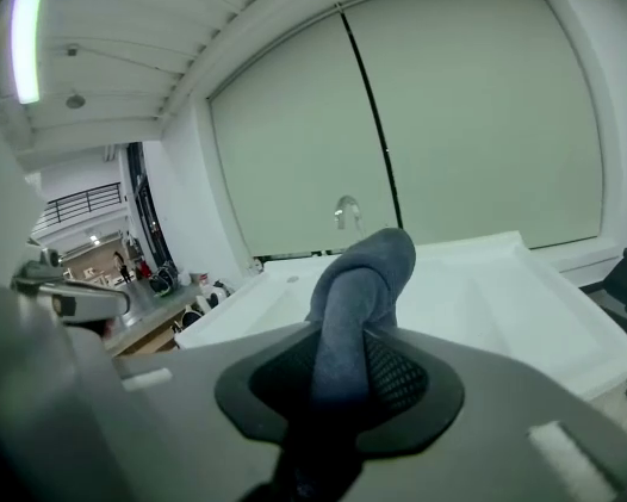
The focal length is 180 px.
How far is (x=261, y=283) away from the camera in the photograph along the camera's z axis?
29.00 inches

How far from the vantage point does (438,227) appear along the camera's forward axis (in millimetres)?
995

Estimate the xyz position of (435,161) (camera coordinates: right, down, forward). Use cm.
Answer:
(73.3, -54.4, 85.2)

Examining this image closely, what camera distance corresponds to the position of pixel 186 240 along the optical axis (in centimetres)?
246.3

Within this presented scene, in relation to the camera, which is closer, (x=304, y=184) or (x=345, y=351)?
(x=345, y=351)

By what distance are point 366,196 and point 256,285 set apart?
2.987 ft

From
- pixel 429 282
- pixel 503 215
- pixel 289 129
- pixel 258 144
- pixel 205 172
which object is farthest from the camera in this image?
pixel 205 172

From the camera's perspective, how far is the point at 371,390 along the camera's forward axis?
87mm

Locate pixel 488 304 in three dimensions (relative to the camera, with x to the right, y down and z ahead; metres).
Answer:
(0.357, 0.124, 0.265)

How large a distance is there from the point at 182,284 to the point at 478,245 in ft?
11.603

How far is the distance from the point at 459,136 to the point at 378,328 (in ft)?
4.101

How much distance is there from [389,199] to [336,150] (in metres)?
0.511

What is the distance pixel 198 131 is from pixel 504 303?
251.1 cm

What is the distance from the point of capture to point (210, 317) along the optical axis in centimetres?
54.2

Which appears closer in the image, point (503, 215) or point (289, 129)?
point (503, 215)

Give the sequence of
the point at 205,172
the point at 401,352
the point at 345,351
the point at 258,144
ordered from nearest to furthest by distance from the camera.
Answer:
the point at 401,352
the point at 345,351
the point at 258,144
the point at 205,172

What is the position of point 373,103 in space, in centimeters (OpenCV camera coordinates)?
(36.0, -96.1, 89.5)

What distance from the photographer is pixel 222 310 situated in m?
0.581

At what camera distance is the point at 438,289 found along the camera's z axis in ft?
1.261

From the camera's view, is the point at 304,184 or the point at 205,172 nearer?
the point at 304,184

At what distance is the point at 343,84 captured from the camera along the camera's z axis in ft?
3.035

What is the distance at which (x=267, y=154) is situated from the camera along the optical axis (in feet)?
4.743

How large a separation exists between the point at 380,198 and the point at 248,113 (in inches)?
56.91
